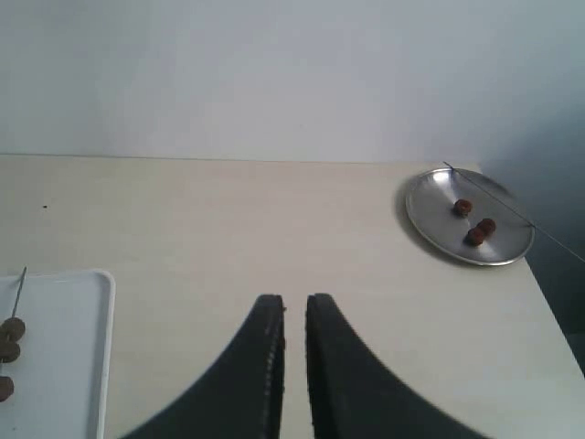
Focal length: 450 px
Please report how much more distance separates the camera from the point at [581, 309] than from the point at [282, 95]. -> 0.607 m
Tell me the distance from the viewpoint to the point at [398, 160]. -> 0.808 m
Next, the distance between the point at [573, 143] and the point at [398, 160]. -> 0.309 m
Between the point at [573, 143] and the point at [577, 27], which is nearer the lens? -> the point at [577, 27]
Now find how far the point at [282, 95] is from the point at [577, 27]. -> 0.420 m
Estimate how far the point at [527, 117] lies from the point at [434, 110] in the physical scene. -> 0.165 m
